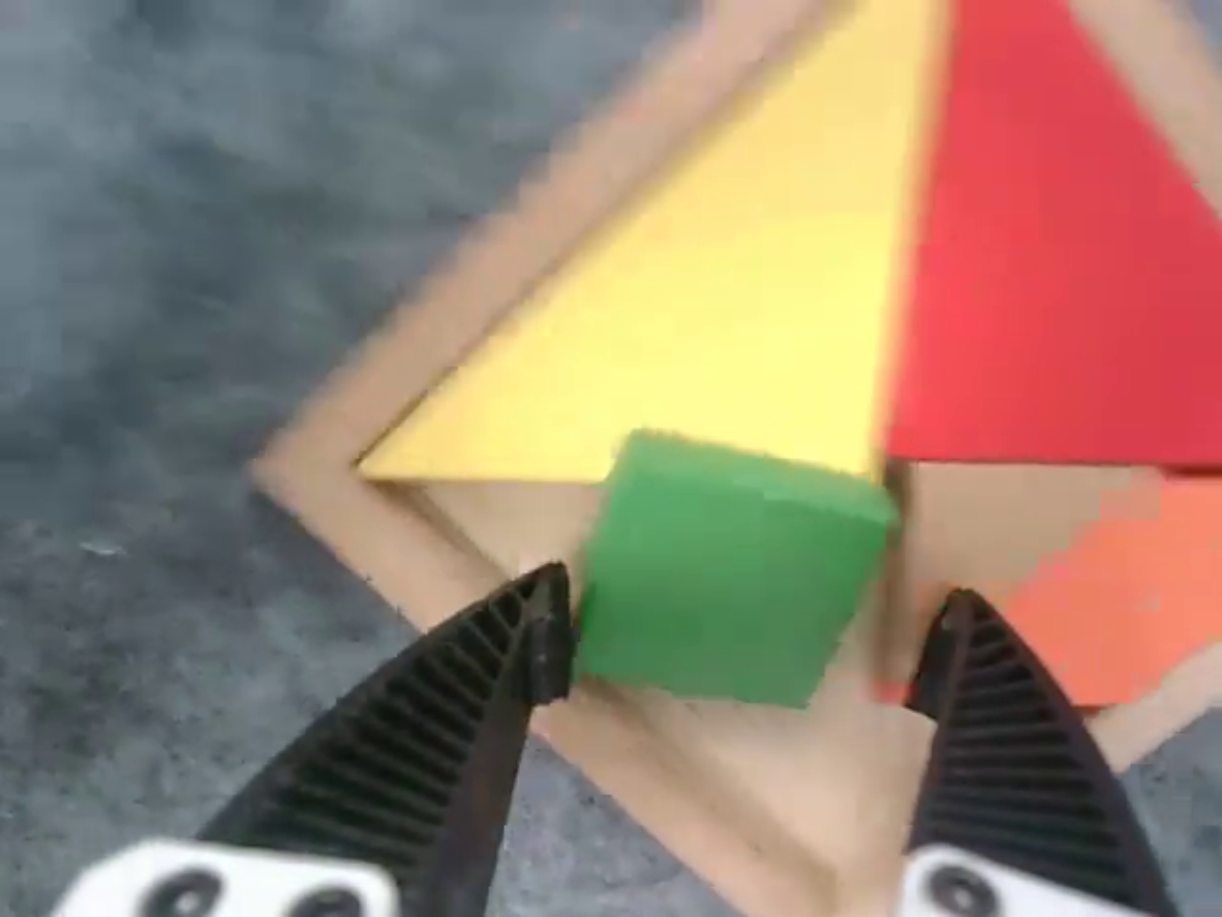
Operator: What's the green square near (726,575)'s width (inches)? Number only.
Robot: 1.5
Operator: If you measured straight from the wooden tray near (442,342) to the yellow triangle near (726,308) with a ruler, what would you get (inches)? Number only.
Robot: 1.5
Operator: In the actual world, the red triangle near (1051,268) is how far from the green square near (726,575) (inches)? Number only.
Robot: 2.2
